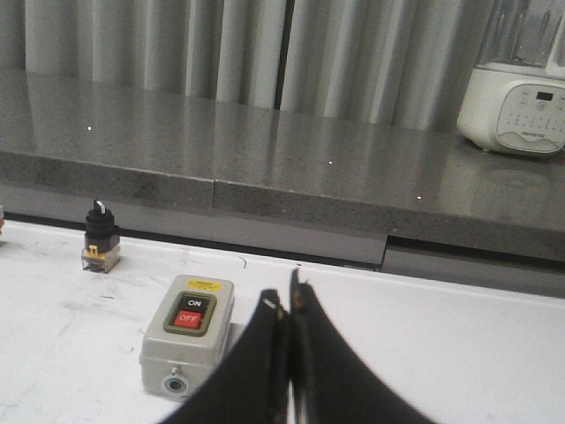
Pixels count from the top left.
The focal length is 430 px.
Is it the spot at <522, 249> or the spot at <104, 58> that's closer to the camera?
The spot at <522, 249>.

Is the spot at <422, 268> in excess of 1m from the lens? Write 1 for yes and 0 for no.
0

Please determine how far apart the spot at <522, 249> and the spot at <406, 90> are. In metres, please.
0.674m.

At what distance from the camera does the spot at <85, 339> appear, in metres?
0.380m.

